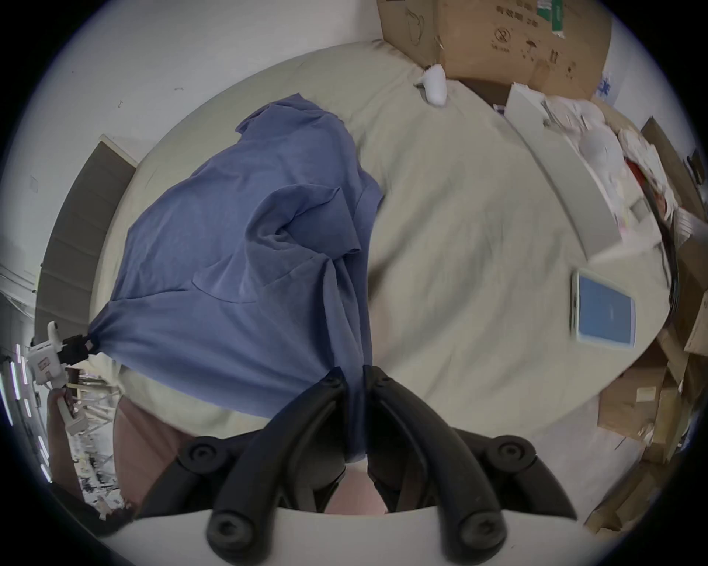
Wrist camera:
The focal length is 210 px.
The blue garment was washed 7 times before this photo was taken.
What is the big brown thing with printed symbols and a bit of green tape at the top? It is a cardboard box.
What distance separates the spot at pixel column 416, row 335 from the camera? ~0.159 meters
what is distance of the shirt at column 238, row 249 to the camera ~0.204 meters
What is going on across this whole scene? A wide-angle view looks down at a bed covered in a pale yellowish sheet, where a crumpled blue garment is held by a black gripper at the bottom and another gripper at the left. Cardboard boxes stand at the top and along the right side, near a white open container full of assorted items. A flat device-like object with a blue face lies near the right edge of the bed.
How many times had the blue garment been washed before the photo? It had been washed 7 times.
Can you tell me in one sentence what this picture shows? A robot's black gripper holds part of a blue garment spread over a bed with a pale sheet, with another gripper at the left.
